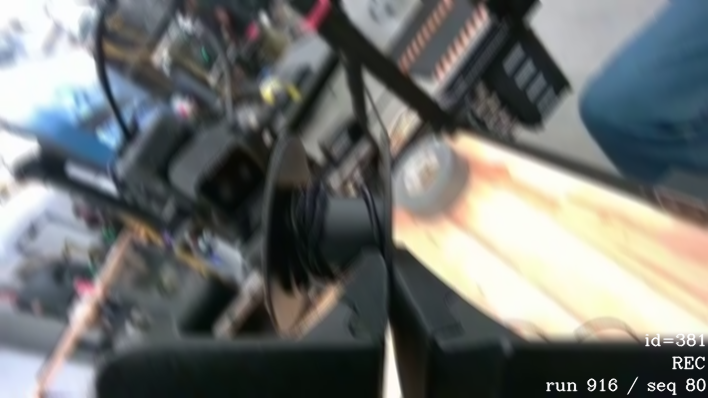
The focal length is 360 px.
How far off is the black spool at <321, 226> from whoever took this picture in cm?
13.1
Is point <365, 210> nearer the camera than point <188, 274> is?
yes
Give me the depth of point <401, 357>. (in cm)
8.6
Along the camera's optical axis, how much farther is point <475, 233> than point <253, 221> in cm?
27.7
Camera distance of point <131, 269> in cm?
308.7
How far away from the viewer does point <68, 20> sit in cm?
351.5
